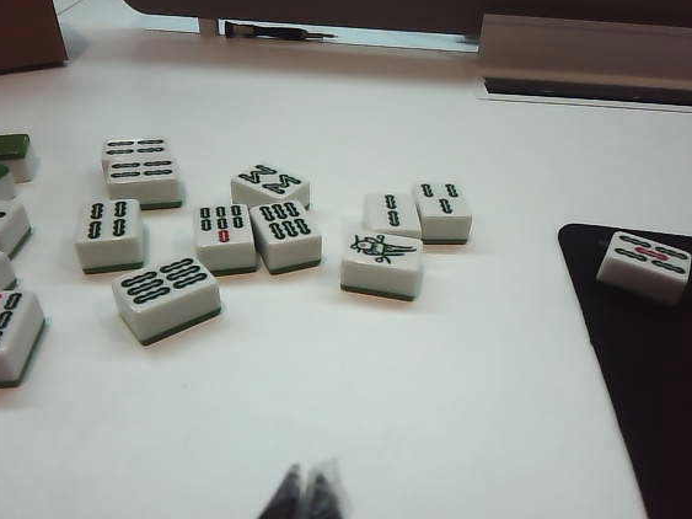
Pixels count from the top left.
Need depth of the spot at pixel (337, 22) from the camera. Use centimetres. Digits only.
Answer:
67.6
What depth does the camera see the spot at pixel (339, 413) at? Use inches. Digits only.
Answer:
9.8
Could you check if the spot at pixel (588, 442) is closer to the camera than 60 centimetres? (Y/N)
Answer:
Y
